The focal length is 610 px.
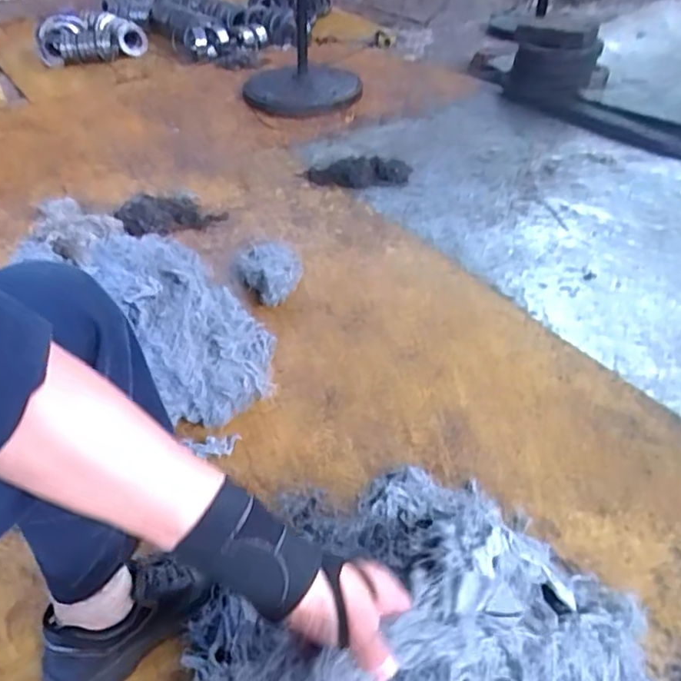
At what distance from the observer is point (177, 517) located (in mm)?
363

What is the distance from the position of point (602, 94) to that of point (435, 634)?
1.824m

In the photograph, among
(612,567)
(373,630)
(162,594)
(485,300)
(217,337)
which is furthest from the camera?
(485,300)

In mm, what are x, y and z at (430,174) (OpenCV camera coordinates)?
(231, -432, 1588)

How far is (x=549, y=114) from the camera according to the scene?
176.2 cm

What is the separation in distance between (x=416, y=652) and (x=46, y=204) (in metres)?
1.474

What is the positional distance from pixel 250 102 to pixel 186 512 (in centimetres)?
201.0

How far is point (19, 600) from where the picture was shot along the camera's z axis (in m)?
0.754

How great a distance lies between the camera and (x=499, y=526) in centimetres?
65.2

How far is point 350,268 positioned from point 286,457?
0.508 m

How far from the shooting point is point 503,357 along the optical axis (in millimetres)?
1059

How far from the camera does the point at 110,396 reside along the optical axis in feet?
1.193

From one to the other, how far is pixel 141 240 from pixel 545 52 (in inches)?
54.56

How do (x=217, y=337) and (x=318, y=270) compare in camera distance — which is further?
(x=318, y=270)

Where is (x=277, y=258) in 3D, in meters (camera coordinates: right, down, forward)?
(-0.130, -0.167, 1.220)

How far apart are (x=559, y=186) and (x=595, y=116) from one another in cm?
33.6

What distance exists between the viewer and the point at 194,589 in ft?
2.361

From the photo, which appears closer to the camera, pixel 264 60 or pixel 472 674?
pixel 472 674

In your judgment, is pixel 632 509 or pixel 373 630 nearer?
pixel 373 630

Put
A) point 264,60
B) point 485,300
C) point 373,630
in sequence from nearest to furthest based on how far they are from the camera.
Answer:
point 373,630 → point 485,300 → point 264,60

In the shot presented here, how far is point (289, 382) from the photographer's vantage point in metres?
1.057

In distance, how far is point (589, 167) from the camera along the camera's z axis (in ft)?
5.188

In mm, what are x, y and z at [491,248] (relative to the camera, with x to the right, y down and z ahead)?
(313, -193, 1289)
